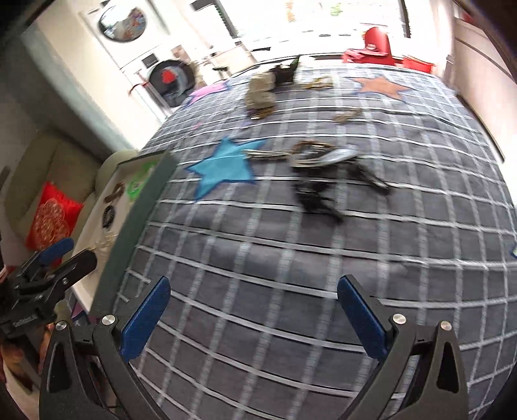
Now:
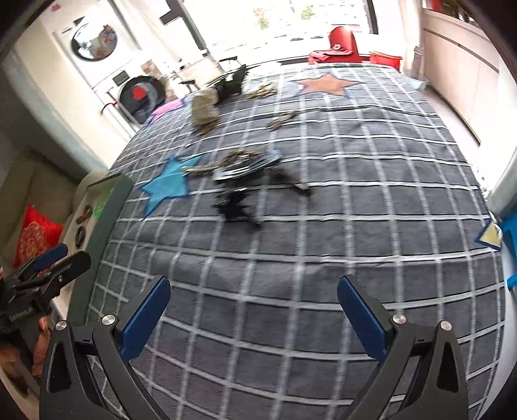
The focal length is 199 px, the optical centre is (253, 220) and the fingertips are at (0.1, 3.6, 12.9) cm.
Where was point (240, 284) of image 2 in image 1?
[326, 281]
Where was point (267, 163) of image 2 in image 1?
[347, 157]
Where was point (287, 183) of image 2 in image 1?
[364, 180]
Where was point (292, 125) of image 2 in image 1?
[359, 122]
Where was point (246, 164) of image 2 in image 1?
[321, 155]
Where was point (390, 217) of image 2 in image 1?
[453, 225]
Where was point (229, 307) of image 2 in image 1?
[314, 305]
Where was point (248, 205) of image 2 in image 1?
[329, 198]
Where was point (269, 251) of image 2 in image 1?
[353, 247]
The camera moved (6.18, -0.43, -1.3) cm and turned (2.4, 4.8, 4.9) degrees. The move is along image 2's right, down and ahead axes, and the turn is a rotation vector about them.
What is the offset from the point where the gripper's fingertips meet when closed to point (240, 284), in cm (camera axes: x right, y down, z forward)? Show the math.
In image 1: (326, 281)
Lens distortion: too large to triangulate
Depth by eye ~ 16.5 cm
Right of the camera ~ -1.1 cm
Down from the camera ~ 5.5 cm
Offset = (right, down, depth) - fingertips = (-1.1, 5.5, 16.5) - (0.1, 3.6, 12.9) = (-1.2, 1.9, 3.6) cm
Between the fingers? no
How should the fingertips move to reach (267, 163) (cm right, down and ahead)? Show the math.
In image 1: (347, 157)
Lens distortion: too large to triangulate
Depth by eye ~ 21.0 cm
Right of the camera ~ 1.6 cm
Down from the camera ~ -6.2 cm
Offset = (right, down, depth) - fingertips = (1.6, -6.2, 21.0) - (0.1, 3.6, 12.9) = (1.5, -9.8, 8.1) cm
Between the fingers? no
